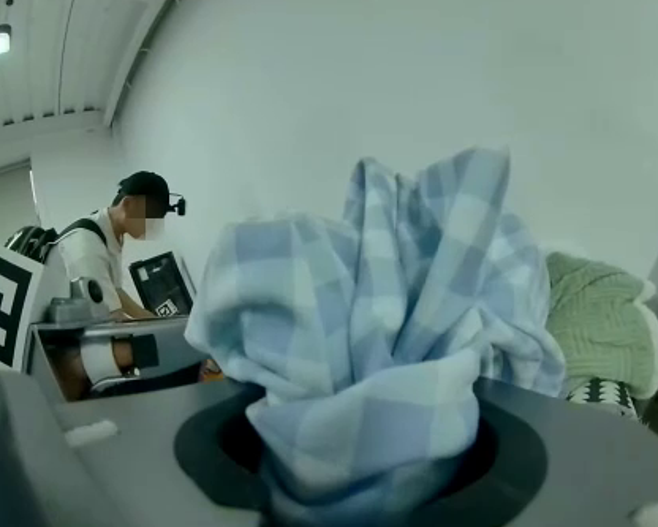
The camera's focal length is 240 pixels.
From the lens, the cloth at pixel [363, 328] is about 8.3 cm away.
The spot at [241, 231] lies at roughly 8.3 cm from the camera.
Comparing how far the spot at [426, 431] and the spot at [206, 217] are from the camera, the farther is the spot at [206, 217].
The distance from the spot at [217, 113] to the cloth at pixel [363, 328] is 138.3 cm.
